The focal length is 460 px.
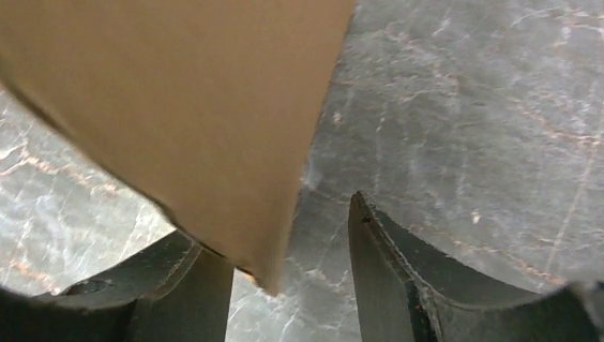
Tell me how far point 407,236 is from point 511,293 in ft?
0.103

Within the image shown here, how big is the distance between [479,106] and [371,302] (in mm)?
137

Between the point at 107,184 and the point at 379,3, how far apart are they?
0.510 ft

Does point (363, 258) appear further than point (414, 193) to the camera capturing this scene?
No

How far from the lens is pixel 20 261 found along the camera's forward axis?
0.679ft

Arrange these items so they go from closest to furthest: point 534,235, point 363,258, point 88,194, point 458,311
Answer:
1. point 458,311
2. point 363,258
3. point 534,235
4. point 88,194

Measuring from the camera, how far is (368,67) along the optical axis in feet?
0.706

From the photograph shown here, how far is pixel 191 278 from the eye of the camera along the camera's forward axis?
0.272 ft

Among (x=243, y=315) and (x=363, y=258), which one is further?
(x=243, y=315)

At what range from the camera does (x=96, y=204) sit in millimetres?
210

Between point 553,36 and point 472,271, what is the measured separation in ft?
0.569

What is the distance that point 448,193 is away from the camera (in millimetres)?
198

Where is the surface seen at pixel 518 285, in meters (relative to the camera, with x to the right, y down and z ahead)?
(0.086, 0.046, 0.187)

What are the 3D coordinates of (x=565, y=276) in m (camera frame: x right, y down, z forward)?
(0.105, 0.042, 0.187)

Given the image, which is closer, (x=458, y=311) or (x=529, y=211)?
(x=458, y=311)

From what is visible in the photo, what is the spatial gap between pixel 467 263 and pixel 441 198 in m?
0.028

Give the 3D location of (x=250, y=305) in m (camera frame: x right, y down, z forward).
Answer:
(-0.022, 0.055, 0.194)

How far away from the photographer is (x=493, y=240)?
192 millimetres

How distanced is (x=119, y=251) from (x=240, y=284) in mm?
56

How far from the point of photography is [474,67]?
0.692ft

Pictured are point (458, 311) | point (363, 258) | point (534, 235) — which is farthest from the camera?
point (534, 235)

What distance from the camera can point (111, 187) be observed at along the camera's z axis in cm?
21.2

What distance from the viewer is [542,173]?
19.7cm
